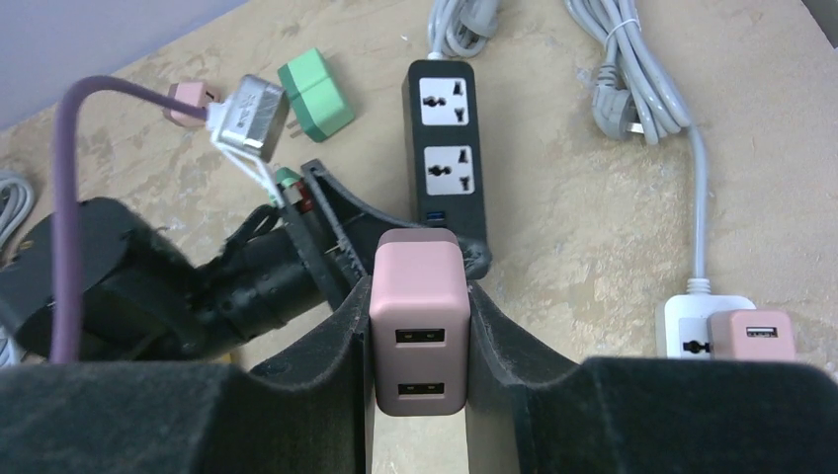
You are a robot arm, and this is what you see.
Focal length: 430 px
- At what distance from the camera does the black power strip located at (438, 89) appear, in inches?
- 11.9 in
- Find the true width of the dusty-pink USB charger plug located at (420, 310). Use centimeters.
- 2.4 cm
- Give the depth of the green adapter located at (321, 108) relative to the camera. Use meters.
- 0.381 m
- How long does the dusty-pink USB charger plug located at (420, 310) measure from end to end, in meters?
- 0.055 m
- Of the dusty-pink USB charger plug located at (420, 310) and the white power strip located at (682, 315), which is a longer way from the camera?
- the white power strip
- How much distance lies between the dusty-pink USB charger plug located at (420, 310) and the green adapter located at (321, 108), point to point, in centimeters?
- 32.1 cm
